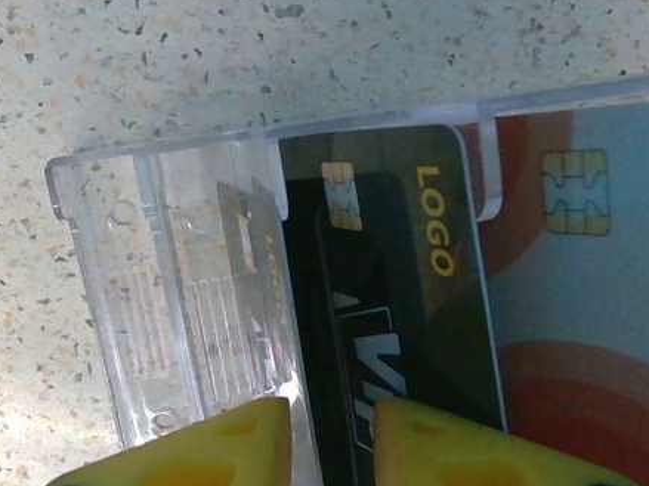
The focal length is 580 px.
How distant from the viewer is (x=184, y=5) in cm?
14.9

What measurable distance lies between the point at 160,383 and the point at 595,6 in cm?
16.4

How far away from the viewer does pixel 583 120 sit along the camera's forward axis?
71 mm

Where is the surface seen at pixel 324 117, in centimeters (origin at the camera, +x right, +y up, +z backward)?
(0.0, 3.5, -15.8)

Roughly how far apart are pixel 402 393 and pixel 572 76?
4.52 inches

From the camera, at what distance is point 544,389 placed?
0.280 ft

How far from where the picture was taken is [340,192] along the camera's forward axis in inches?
3.61

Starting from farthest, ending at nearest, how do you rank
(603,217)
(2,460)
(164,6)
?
(2,460), (164,6), (603,217)

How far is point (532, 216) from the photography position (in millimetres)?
80

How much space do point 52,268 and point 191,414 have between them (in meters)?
0.058

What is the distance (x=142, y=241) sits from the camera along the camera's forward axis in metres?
0.161

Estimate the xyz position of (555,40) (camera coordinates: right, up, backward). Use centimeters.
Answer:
(6.5, 5.7, -16.0)

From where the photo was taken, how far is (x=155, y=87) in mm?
152

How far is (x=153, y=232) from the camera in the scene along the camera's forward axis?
0.160 meters

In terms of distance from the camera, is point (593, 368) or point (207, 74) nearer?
point (593, 368)

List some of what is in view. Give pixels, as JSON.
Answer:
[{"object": "clear plastic tray", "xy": [182, 279]}]

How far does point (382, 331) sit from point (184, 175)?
0.086 metres

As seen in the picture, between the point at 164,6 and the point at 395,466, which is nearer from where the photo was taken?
the point at 395,466
